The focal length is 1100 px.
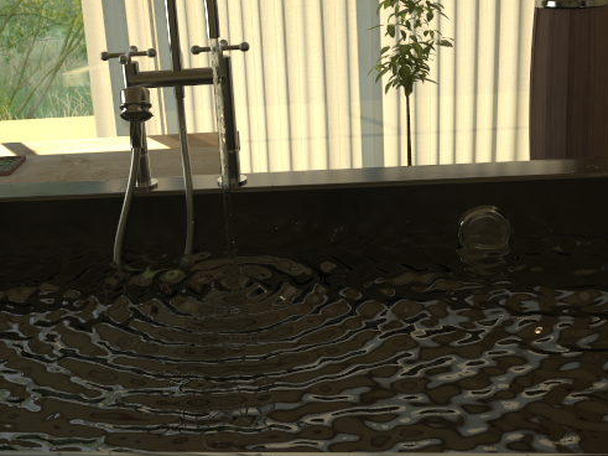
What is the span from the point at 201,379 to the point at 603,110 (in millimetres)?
2141

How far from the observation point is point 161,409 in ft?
4.68

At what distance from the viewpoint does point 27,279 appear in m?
1.87

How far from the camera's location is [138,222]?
6.43 ft

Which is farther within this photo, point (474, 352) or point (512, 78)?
point (512, 78)

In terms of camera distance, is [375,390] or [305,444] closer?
[305,444]

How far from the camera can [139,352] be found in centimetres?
159

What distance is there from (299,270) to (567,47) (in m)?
1.66

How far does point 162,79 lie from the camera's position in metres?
1.90

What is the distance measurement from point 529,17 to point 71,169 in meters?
1.69

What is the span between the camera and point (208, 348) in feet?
5.16

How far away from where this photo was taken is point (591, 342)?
155 cm

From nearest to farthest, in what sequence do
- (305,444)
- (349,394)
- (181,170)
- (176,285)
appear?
(305,444)
(349,394)
(176,285)
(181,170)

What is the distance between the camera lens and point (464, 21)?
396 cm

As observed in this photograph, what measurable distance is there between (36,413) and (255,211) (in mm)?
647

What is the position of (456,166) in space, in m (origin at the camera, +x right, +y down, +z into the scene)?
(0.26, -0.11, 1.97)

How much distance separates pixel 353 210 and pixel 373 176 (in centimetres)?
7

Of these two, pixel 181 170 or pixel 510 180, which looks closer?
pixel 510 180

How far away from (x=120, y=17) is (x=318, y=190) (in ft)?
7.67

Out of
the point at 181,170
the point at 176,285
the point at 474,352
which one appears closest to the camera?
the point at 474,352

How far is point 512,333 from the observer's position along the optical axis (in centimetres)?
159

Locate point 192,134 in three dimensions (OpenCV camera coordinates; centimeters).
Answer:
(-38, -32, 373)

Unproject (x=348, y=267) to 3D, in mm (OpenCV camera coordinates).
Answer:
(74, 66, 1865)
